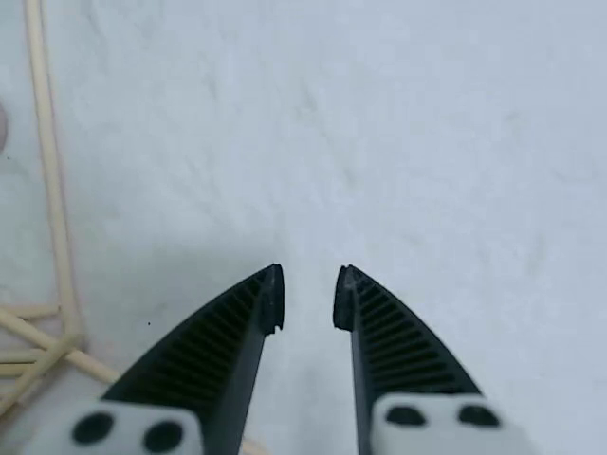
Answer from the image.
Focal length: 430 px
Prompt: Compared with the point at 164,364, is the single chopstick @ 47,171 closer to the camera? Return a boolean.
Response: False

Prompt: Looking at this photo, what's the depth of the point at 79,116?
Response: 18.1 centimeters

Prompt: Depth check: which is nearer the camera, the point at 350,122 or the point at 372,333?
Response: The point at 372,333

